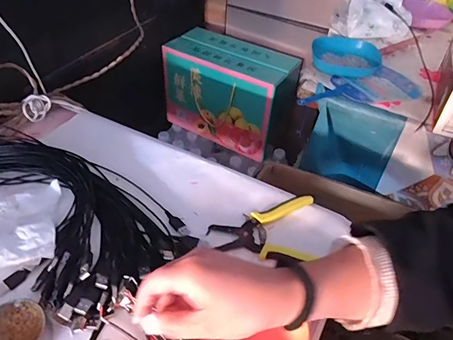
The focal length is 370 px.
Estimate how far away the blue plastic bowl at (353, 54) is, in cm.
78.0
